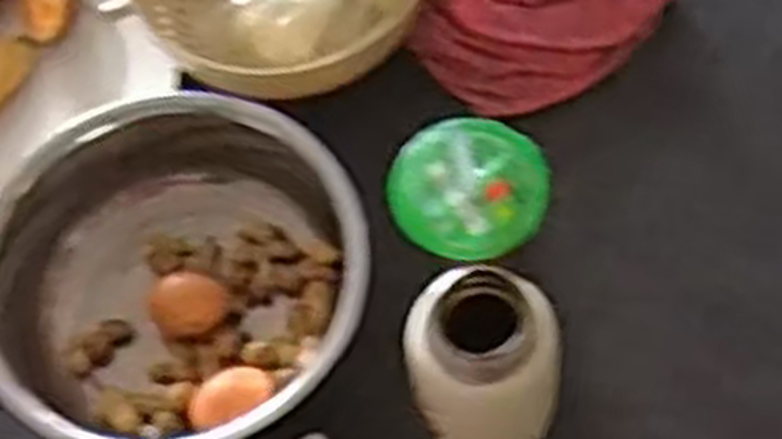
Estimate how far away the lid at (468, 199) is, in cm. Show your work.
Edge pixels: (385, 190), (552, 190)
Physical size: about 10.1 cm
Size in pixels = 552 - 385 = 167 px
Focal length: about 1230 px
Distance = focal length * physical size / size in pixels = 1230 * 10.1 / 167 = 74.4 cm
